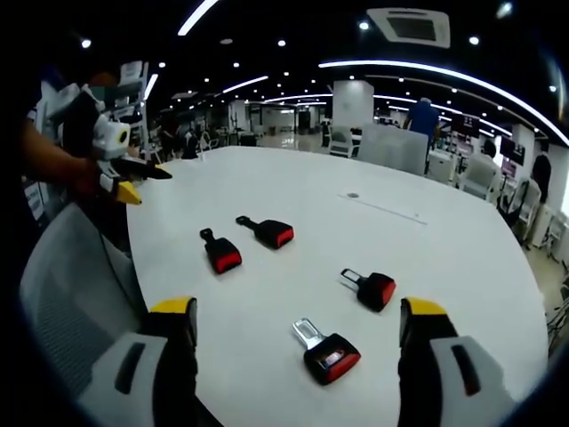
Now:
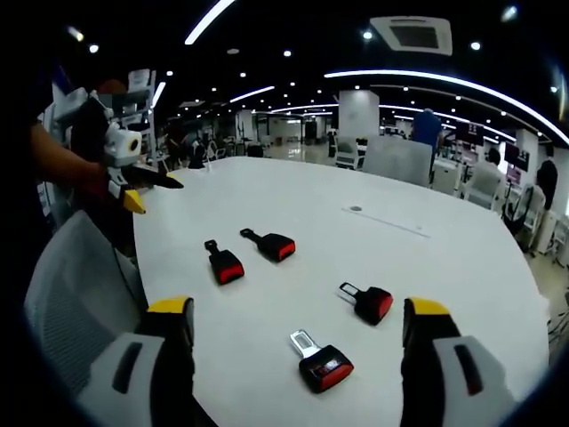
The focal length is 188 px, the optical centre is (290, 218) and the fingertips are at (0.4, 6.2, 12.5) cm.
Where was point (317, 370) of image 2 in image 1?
[324, 361]
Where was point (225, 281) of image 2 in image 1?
[222, 270]
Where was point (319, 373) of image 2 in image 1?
[326, 363]
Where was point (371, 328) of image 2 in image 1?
[374, 315]
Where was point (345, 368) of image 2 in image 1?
[352, 357]
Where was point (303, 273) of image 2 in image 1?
[302, 259]
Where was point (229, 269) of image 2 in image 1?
[226, 257]
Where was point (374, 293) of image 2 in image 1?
[377, 279]
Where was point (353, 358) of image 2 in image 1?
[358, 347]
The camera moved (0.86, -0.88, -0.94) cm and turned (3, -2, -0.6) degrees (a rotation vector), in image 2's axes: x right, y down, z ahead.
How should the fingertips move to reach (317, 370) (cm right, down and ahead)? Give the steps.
In image 1: (324, 361)
Lens distortion: large, but it mostly cancels out here
Without the rotation = (324, 361) rotated by (-3, 2, 0.6) degrees = (331, 379)
Disparity in x = 331 - 317 = 14 px
Pixels from centre = 331 - 290 = 41 px
Depth = (focal length · move right - pixels from centre · move ahead) / disparity = (188 · 0.86 - 41 · (-0.94)) / 14 = (161.68 - (-38.54)) / 14 = 200.22 / 14 = 14.3 cm
Right of the camera ≈ 2.7 cm
Down from the camera ≈ 15.5 cm
From the fingertips = (right, down, depth) - fingertips = (2.7, 15.5, 14.3) - (0.4, 6.2, 12.5) = (2.3, 9.3, 1.8) cm
Would closing now pinch that exact spot? no
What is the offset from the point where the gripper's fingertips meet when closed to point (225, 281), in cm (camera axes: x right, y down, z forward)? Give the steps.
In image 1: (222, 270)
Lens distortion: small
Without the rotation = (222, 270) rotated by (-3, 2, 0.6) degrees = (228, 279)
Disparity in x = 228 - 225 = 3 px, too small to triangulate
Estimated depth ≈ 29.7 cm
Right of the camera ≈ -11.3 cm
Down from the camera ≈ 10.9 cm
From the fingertips = (right, down, depth) - fingertips = (-11.3, 10.9, 29.7) - (0.4, 6.2, 12.5) = (-11.7, 4.7, 17.2) cm
Would closing now pinch that exact spot? no
